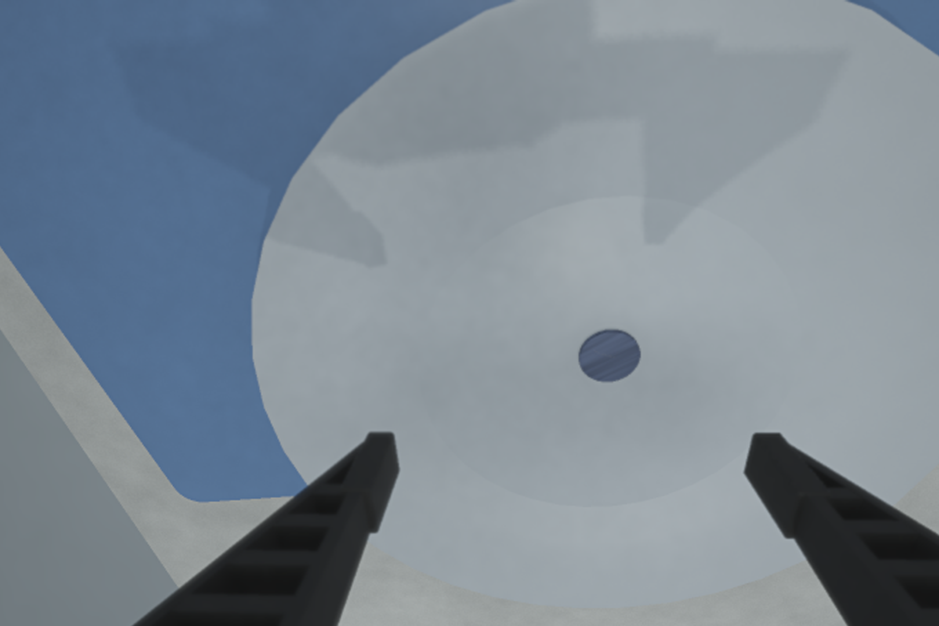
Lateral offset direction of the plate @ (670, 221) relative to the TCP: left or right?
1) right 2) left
1) right
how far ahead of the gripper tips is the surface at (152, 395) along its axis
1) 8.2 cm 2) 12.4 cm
1) 8.2 cm
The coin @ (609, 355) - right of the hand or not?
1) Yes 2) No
1) Yes
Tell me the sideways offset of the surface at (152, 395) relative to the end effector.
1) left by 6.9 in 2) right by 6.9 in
1) left by 6.9 in
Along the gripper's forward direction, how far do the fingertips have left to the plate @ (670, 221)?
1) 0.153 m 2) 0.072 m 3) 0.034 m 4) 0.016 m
2) 0.072 m
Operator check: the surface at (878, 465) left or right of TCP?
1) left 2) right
2) right
